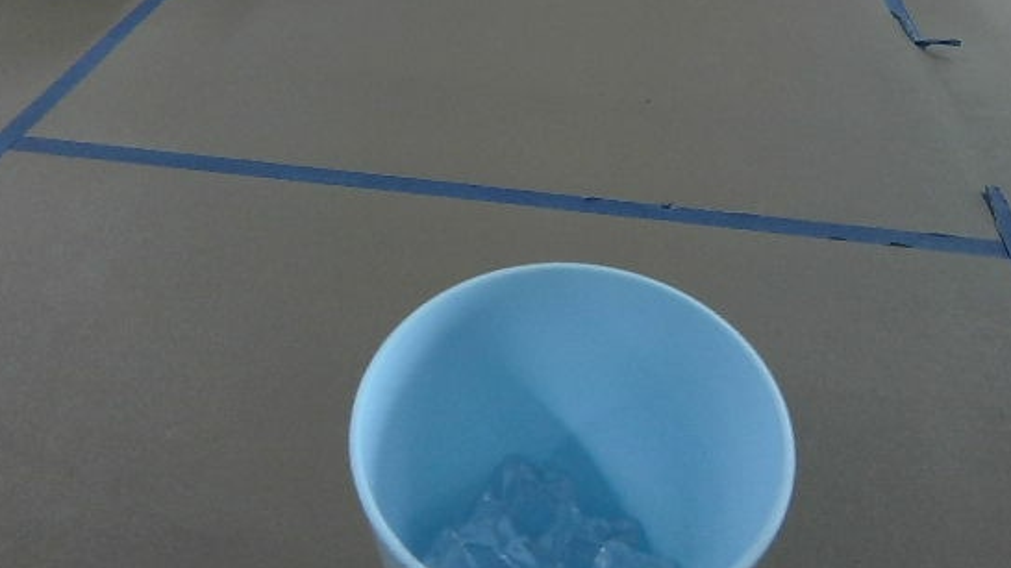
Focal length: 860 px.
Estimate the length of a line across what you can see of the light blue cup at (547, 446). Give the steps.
Physical size ≈ 7.6 cm
Edges: (350, 446), (793, 446)
Size in pixels = 793 - 350 = 443 px
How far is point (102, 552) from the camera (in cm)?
21.7
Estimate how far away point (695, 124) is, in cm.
39.0
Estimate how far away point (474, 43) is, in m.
0.44
